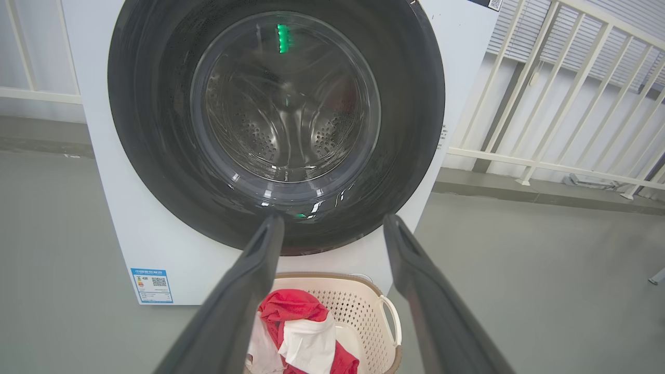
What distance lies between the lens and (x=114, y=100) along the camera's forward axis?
312 mm

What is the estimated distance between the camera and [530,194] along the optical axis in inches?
59.63

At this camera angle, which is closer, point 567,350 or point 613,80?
point 567,350

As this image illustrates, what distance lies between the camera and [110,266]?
599mm

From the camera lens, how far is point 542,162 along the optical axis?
1.449 meters

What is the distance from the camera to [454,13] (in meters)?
0.338

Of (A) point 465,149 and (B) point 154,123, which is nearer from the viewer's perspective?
(B) point 154,123

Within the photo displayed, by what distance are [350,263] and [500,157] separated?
1332 mm

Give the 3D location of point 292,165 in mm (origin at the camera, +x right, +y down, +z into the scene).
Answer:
(-78, -62, 479)

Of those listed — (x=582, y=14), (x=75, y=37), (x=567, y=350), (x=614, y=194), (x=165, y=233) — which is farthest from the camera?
(x=614, y=194)

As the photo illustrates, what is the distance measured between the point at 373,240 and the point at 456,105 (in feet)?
0.958

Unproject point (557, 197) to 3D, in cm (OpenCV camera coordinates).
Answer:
(138.1, -1.2, 151.8)

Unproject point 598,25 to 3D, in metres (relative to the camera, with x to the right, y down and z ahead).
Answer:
(1.231, -0.811, 1.085)

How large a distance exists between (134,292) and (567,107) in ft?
6.400

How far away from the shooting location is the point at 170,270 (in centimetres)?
49.1

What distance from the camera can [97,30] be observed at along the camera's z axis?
28.8 centimetres

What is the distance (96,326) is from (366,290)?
0.565 m

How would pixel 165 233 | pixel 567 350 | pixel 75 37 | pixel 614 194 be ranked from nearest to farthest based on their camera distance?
pixel 75 37 → pixel 165 233 → pixel 567 350 → pixel 614 194

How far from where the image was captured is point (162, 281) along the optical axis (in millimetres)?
503

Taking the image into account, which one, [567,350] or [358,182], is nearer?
[358,182]

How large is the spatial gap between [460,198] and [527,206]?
1.674ft

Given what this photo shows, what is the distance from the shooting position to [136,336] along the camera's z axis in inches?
19.37

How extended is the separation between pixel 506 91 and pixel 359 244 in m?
1.300
